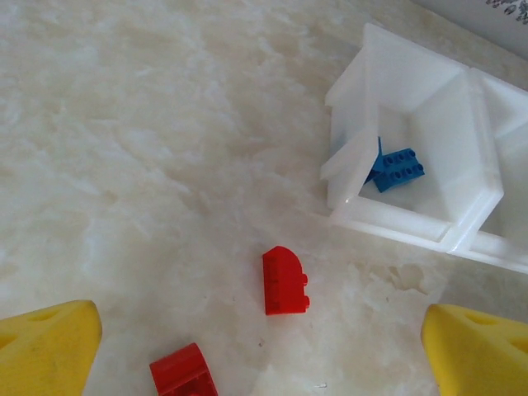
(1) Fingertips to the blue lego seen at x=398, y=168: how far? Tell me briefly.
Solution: About 0.270 m straight-line.
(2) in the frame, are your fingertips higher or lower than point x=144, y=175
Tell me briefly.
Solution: In the frame, the fingertips appear lower than point x=144, y=175.
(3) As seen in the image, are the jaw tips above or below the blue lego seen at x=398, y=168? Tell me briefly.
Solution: In the image, the jaw tips are below the blue lego seen at x=398, y=168.
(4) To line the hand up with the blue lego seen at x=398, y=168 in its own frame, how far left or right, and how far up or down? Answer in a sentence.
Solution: You'd move 0.135 m to the right and 0.039 m down.
